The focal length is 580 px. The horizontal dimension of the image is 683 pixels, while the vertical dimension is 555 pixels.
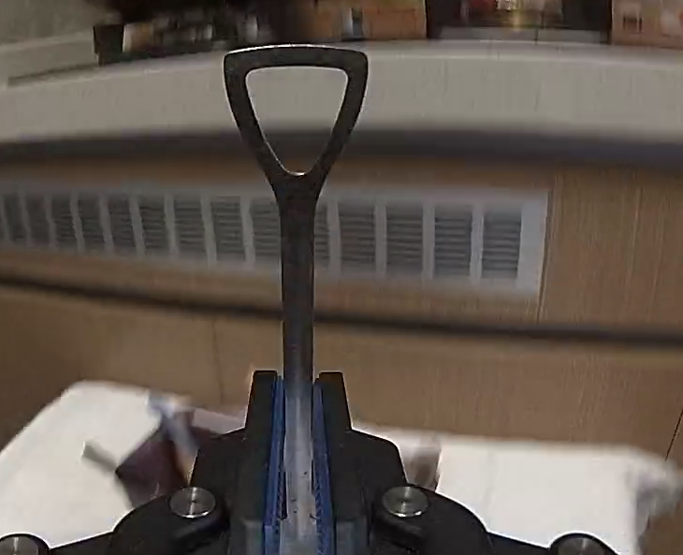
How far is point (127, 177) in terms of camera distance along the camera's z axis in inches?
19.37

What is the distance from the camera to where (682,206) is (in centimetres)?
38.1

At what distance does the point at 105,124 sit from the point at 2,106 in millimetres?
129

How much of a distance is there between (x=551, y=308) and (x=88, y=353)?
483 millimetres

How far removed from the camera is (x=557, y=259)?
1.393 feet

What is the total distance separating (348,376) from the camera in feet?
1.702

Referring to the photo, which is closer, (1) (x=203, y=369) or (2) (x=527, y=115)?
(2) (x=527, y=115)

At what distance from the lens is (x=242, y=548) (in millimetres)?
76

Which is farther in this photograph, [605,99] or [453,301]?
[453,301]

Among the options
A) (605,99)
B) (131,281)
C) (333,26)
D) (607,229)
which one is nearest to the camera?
(605,99)

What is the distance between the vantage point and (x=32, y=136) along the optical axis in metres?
0.471

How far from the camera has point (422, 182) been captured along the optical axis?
42.7 centimetres

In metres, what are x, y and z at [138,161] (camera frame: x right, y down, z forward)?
(-0.180, -0.102, 0.482)

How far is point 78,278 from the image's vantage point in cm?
55.9

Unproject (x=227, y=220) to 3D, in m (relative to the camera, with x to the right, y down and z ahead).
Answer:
(-0.097, -0.048, 0.483)

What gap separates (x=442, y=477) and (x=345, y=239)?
0.217 meters

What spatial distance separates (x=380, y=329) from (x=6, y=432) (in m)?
0.612

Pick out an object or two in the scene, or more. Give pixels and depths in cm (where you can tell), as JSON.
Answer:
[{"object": "white cloth-covered table", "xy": [38, 502], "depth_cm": 42.8}, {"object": "metal shovel-shaped spoon", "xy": [297, 202]}, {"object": "maroon utensil holder", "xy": [165, 455], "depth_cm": 36.9}]
